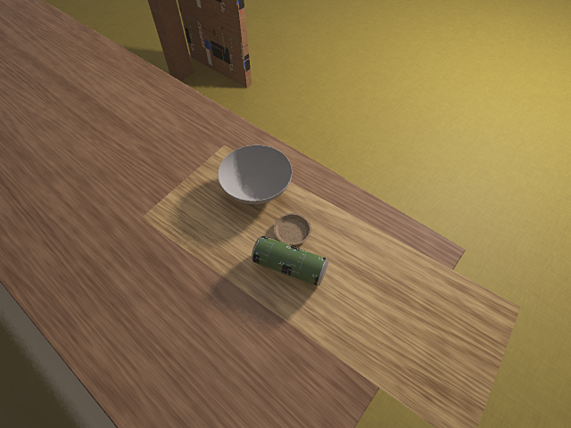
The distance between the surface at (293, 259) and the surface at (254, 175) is 25.8 cm.
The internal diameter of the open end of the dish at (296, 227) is 6.8 cm.
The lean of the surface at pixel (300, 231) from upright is 90 degrees.
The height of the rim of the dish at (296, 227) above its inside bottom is 0.9 cm.
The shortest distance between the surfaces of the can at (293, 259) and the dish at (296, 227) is 1.3 cm.
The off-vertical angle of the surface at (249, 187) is 90 degrees.
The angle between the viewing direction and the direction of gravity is 35 degrees.
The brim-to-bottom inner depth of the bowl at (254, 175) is 4.8 cm.
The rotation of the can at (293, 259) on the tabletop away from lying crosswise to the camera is 22 degrees.
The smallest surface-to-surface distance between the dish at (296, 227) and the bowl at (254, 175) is 3.7 cm.
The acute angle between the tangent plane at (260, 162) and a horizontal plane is 38 degrees.
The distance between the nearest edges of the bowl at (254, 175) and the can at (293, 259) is 7.4 cm.
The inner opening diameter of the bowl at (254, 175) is 15.3 cm.
